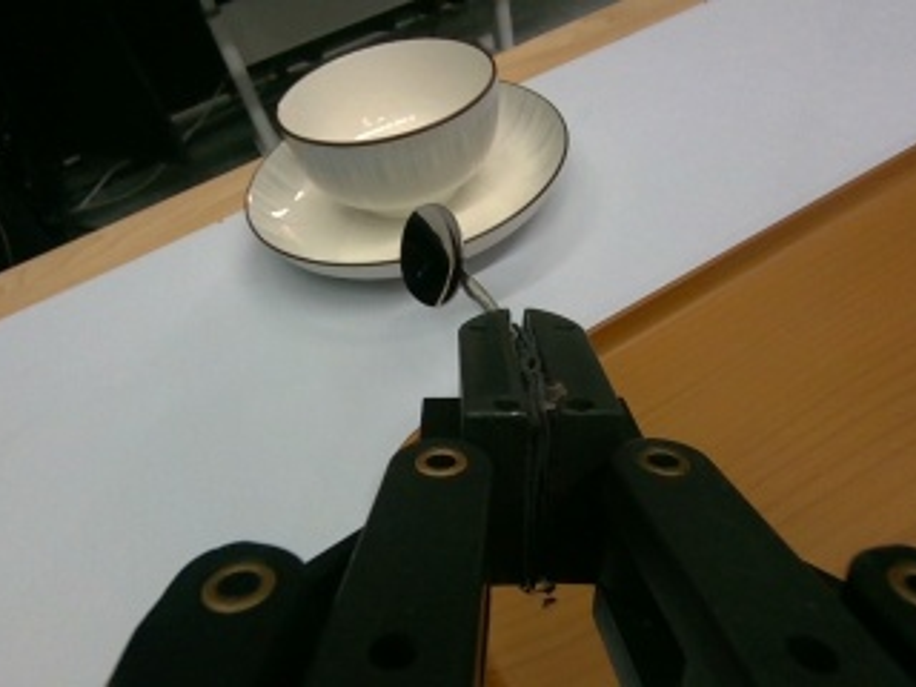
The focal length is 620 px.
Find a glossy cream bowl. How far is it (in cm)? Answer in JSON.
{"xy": [387, 115], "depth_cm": 36.3}
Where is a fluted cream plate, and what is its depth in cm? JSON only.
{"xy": [339, 239], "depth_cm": 34.1}
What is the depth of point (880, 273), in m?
0.265
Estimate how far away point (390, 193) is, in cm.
30.2
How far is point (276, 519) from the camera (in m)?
0.245
